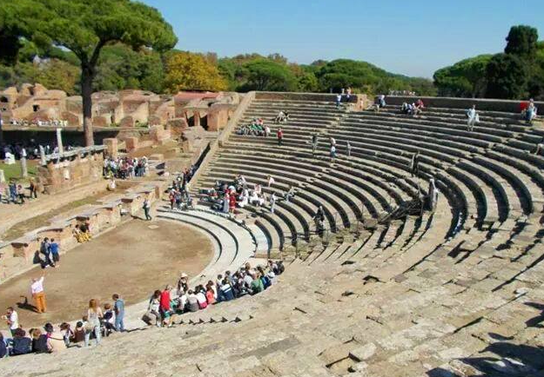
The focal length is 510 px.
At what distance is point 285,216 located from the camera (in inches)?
756

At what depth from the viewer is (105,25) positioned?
2677 cm

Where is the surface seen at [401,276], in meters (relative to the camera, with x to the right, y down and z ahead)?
(2.40, 1.63, 9.39)

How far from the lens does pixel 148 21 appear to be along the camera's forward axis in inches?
1136

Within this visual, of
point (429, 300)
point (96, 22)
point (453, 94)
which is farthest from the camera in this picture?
point (453, 94)

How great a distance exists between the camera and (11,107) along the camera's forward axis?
5173 cm

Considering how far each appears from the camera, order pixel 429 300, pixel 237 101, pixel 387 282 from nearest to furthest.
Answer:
pixel 429 300, pixel 387 282, pixel 237 101

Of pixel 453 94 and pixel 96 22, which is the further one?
pixel 453 94

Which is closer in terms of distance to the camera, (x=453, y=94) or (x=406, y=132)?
(x=406, y=132)

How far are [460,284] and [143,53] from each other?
74.8 meters

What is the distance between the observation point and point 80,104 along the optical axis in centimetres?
5256

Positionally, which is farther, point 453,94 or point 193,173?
point 453,94

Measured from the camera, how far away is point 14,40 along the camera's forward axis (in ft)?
101

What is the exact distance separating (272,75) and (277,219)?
5247cm

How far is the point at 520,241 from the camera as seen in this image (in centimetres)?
994

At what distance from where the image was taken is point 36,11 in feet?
87.3

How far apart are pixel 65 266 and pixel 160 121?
27.1m

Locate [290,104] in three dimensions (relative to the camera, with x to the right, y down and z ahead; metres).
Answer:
(1.09, -5.02, 30.34)

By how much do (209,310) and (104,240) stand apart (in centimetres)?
881

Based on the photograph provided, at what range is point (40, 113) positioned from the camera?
45999 mm

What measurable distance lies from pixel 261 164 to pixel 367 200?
8.42 m

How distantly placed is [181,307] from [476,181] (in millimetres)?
9385

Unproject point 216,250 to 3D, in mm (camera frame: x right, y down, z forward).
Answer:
(-1942, 2169, 17693)
